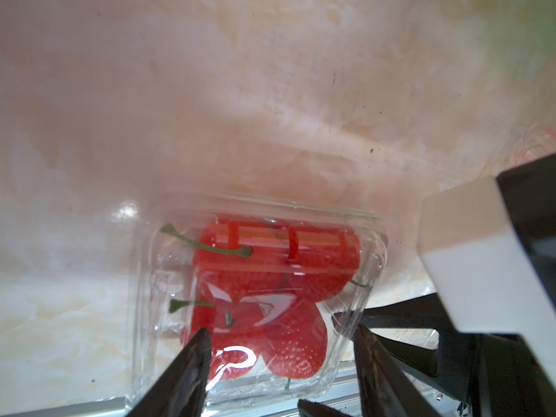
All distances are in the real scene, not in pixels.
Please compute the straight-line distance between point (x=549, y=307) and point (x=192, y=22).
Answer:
I get 13.6 cm.
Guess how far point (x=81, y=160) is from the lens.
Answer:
It's roughly 8.7 cm from the lens.
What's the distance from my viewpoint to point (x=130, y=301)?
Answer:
Roughly 11.6 cm.
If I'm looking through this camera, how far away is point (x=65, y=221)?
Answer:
Looks like 9.3 cm.
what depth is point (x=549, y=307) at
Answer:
Approximately 6.2 cm.
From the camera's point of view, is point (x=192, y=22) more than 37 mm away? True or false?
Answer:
true
